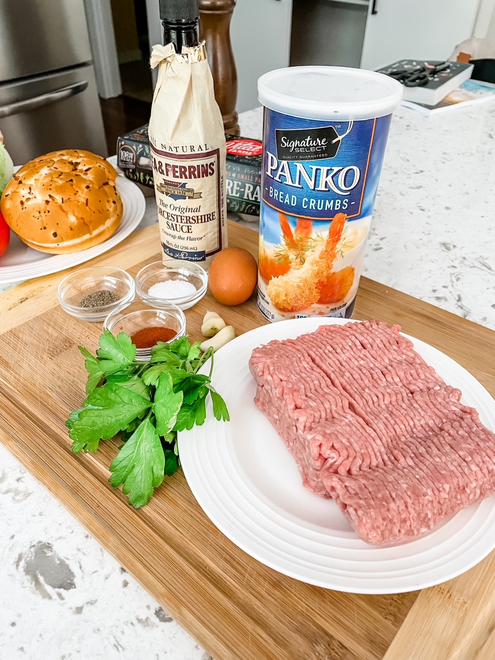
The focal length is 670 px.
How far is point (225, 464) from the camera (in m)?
0.413
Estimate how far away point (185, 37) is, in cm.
49.2
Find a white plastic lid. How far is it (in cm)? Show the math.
Position in the image: (329, 93)
Endpoints: (258, 89), (400, 96)
Apparent span = sqrt((400 - 258)**2 + (96 - 89)**2) = 142 px
Physical span ~ 9.2 cm
Distance from the camera = focal length * physical span / apparent span = 670 * 9.2 / 142 = 43.4 cm
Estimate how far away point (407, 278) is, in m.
0.608
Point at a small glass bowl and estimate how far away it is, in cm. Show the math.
Position in the image: (145, 320)
Endpoints: (103, 323), (185, 322)
Apparent span = sqrt((185 - 103)**2 + (323 - 322)**2) = 82 px
Physical span ~ 6.3 cm
Distance from the camera = focal length * physical span / apparent span = 670 * 6.3 / 82 = 51.5 cm
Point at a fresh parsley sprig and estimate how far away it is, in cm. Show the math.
Position in the image: (143, 408)
Endpoints: (113, 485), (176, 339)
Apparent span = sqrt((176 - 113)**2 + (485 - 339)**2) = 159 px
Physical span ~ 9.9 cm
Distance from the camera = focal length * physical span / apparent span = 670 * 9.9 / 159 = 41.7 cm
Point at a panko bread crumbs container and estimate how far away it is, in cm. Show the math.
Position in the image: (318, 185)
Endpoints: (301, 316), (334, 66)
Apparent span = sqrt((334 - 301)**2 + (316 - 66)**2) = 252 px
Physical span ~ 17.0 cm
Distance from the camera = focal length * physical span / apparent span = 670 * 17.0 / 252 = 45.2 cm
